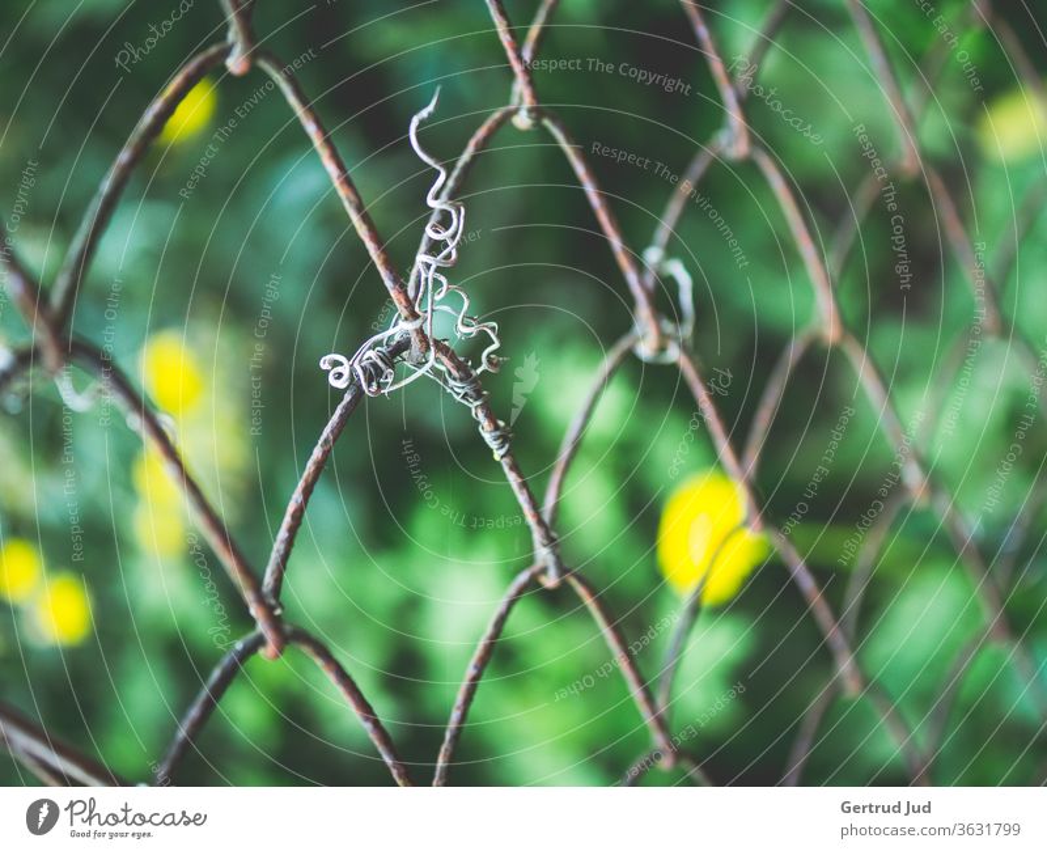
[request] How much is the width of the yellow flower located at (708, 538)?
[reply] 2.7 centimeters
